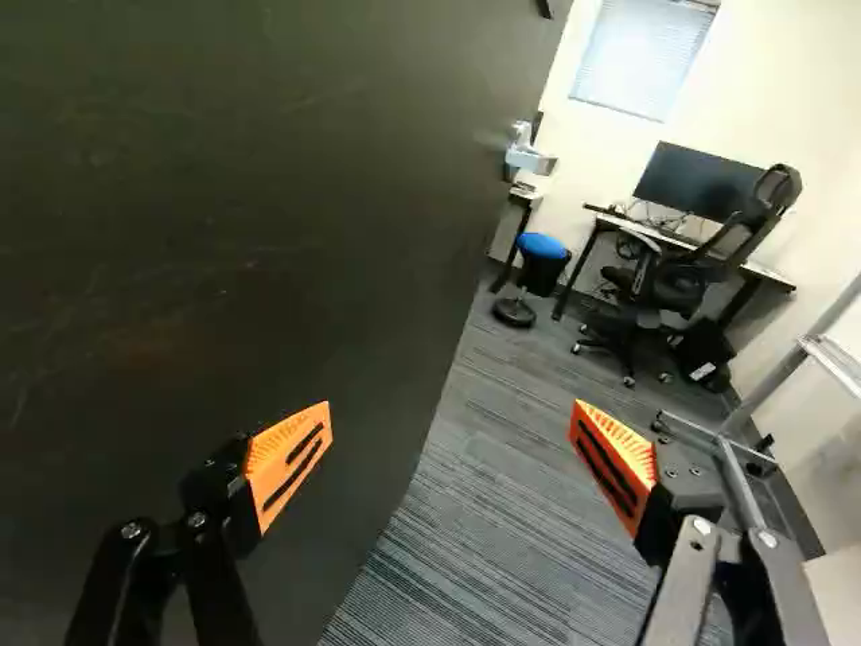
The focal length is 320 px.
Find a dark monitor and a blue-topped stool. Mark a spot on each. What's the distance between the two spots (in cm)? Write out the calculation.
Dark monitor: pixel (704, 185), depth: about 199.7 cm
Blue-topped stool: pixel (545, 255), depth: about 191.2 cm
Offset in the image plane: about 115.0 cm
Depth offset = 199.7 - 191.2 = 8.5 cm
Straight-line distance = sqrt(offset in the image plane^2 + depth offset^2) = sqrt(115.0^2 + 8.5^2) = 115.3 cm
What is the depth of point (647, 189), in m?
2.145
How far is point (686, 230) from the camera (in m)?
2.273
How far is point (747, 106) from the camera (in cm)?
192.4
